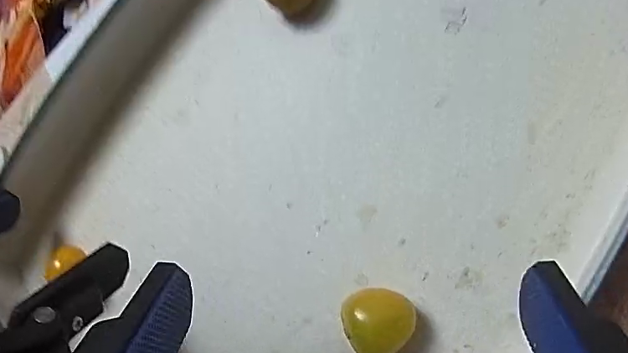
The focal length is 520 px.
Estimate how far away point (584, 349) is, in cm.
8.0
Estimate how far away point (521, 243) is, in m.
0.156
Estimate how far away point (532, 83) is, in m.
0.173
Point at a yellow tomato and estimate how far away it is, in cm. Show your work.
Position in the image: (377, 322)
Edges: (342, 324), (419, 324)
Span in pixels = 419 - 342 = 77 px
Real span ~ 2.3 cm
Depth = focal length * real span / span in pixels = 520 * 2.3 / 77 = 15.5 cm
